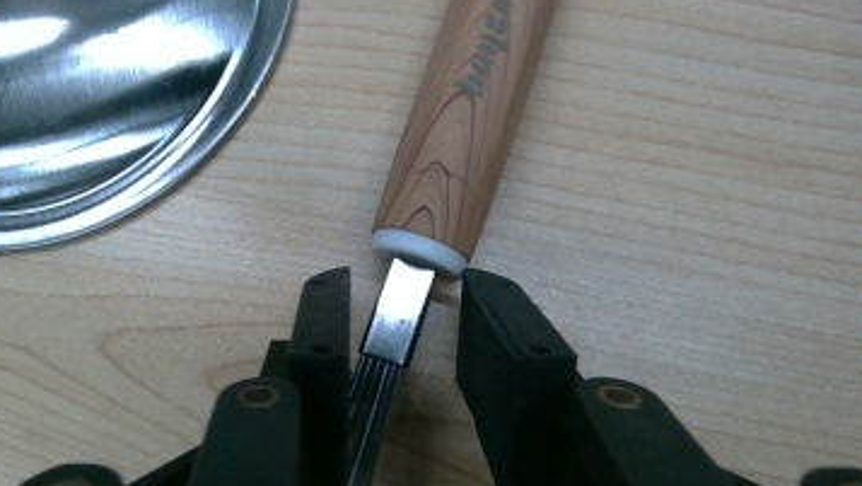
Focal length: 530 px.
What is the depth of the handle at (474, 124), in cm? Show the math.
Physical size ≈ 2.1 cm
Edge pixels: (416, 104), (511, 137)
Apparent size = √((511 − 416)² + (137 − 104)²) = 101 px
Depth = focal length × physical size ÷ apparent size = 530 × 2.1 ÷ 101 = 11.0 cm
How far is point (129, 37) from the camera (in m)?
0.131
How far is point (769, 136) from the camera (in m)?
0.119
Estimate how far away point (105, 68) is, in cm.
13.1
